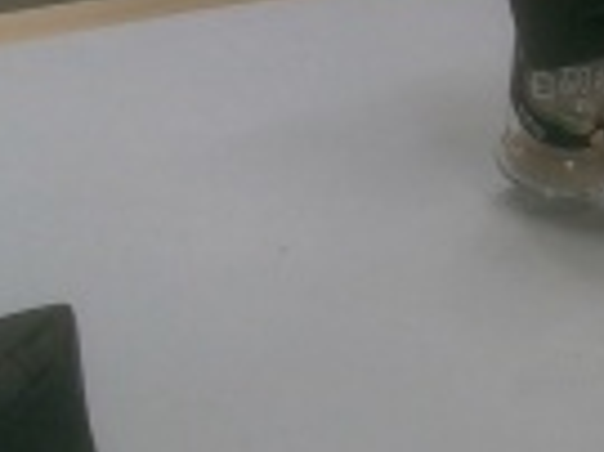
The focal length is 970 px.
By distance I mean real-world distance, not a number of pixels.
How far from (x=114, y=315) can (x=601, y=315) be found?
0.415 feet

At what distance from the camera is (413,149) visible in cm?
33.9

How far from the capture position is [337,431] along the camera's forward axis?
21.1cm

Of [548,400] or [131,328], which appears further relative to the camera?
[131,328]

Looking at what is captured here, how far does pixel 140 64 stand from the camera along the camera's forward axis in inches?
15.92

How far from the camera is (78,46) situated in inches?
16.48

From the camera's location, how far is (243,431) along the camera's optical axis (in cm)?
21.2

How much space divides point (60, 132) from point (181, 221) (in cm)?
7.6

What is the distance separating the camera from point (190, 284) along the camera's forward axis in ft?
0.862

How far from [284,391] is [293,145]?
13.5cm

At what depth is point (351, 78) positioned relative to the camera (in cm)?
40.1

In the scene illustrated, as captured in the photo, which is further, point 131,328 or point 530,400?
point 131,328

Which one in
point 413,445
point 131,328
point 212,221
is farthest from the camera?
point 212,221

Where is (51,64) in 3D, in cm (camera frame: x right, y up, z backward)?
(-9.6, 6.2, -40.1)

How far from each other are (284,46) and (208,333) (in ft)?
0.701

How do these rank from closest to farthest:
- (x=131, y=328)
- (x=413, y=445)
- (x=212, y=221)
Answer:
(x=413, y=445) < (x=131, y=328) < (x=212, y=221)

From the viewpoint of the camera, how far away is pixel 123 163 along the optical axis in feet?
1.071

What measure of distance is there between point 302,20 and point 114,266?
0.745 ft

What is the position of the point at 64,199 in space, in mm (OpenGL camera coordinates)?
(-70, 7, -303)

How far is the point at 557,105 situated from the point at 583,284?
0.056 metres

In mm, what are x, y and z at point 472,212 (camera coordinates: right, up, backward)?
(54, 4, -301)

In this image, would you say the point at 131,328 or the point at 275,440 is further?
the point at 131,328

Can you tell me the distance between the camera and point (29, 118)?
1.164 feet
